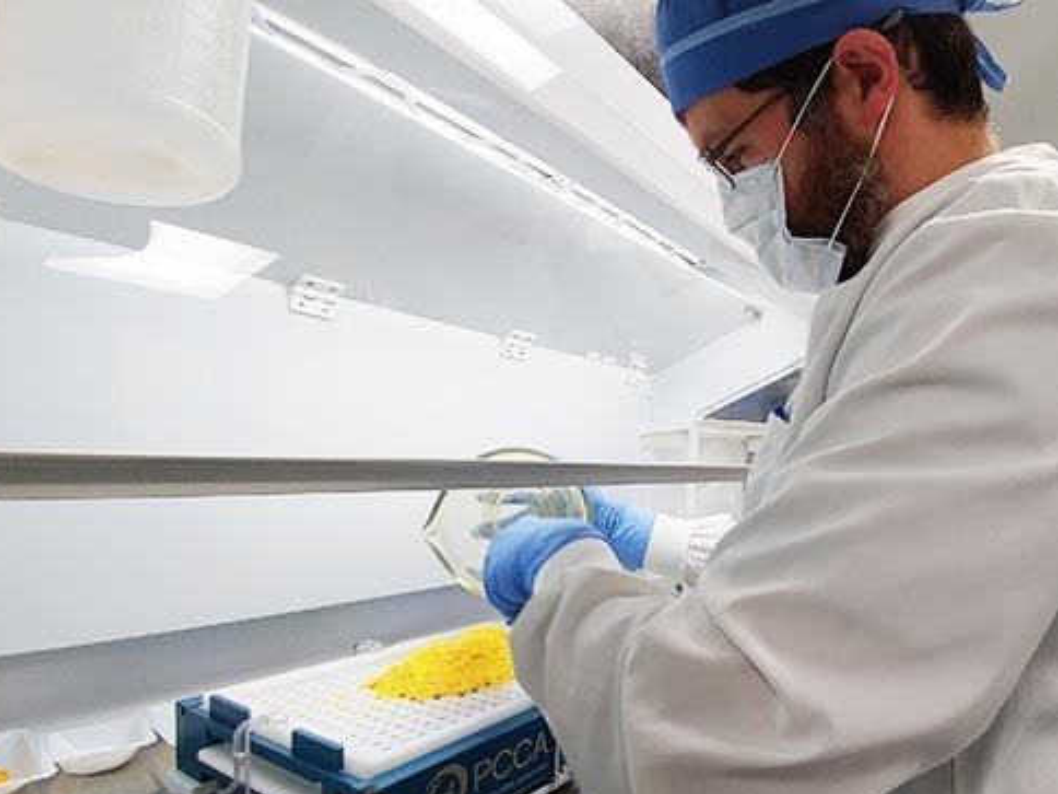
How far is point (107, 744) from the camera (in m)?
1.13
